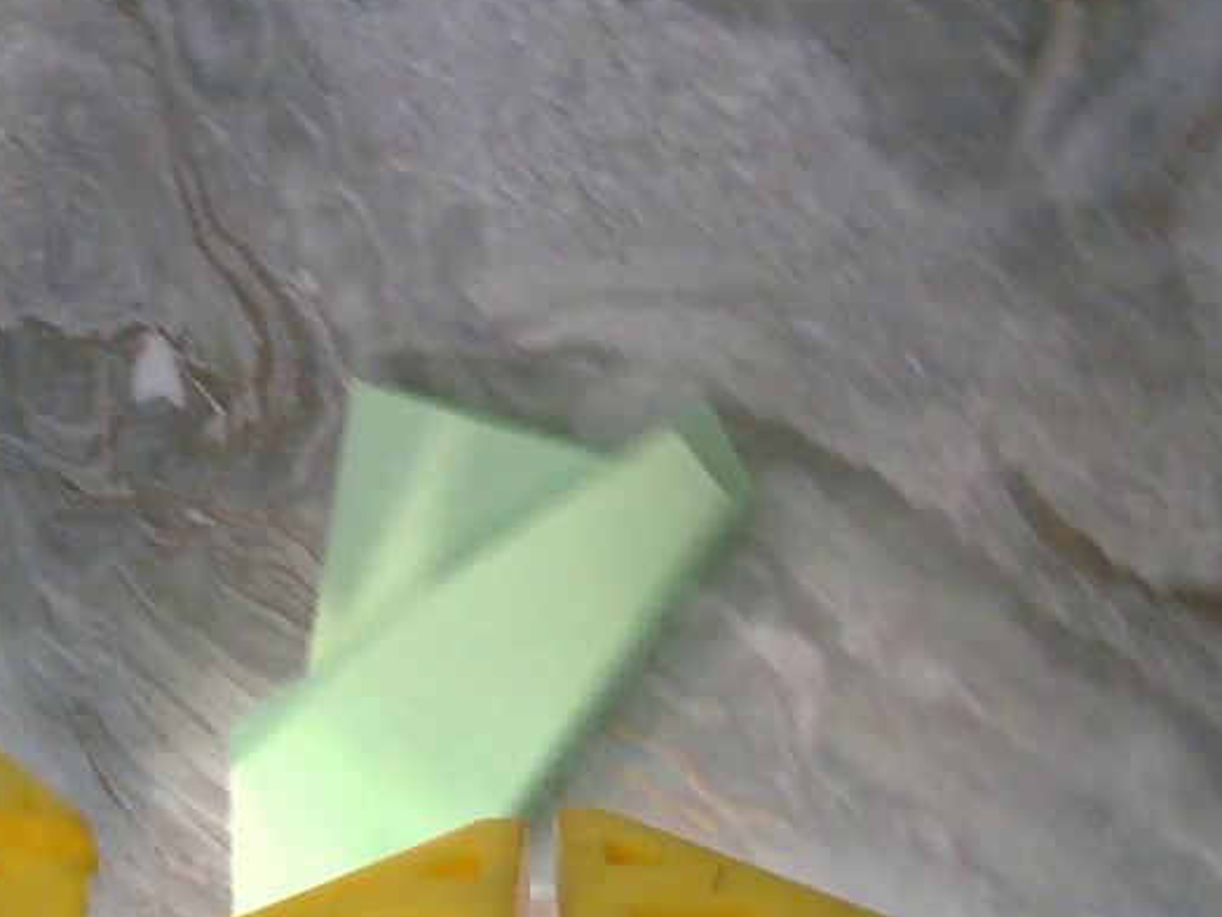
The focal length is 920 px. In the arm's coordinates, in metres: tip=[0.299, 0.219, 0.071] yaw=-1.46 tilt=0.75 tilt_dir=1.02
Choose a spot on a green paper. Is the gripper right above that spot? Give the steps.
Green paper: pixel (486, 625)
Going straight down, the gripper lands at: (760, 739)
Offset right in the image ≈ -0.048 m
Offset up in the image ≈ 0.015 m
Image right, in the arm's axes = (cos(yaw), sin(yaw)) = (cos(-1.46), sin(-1.46)) = (0.111, -0.994)
Image up, in the arm's axes = (-sin(yaw), cos(yaw)) = (0.994, 0.111)
Move = offset right × image right + offset up × image up = -0.048 × (0.111, -0.994) + 0.015 × (0.994, 0.111) = (0.010, 0.049) m
Target = tip + move = (0.299, 0.219) + (0.010, 0.049) = (0.309, 0.268) m
Distance to move = √(0.010² + 0.049²) = 0.050 m
Lined up (within 0.02 m)? 0.050 ≥ 0.02, so no
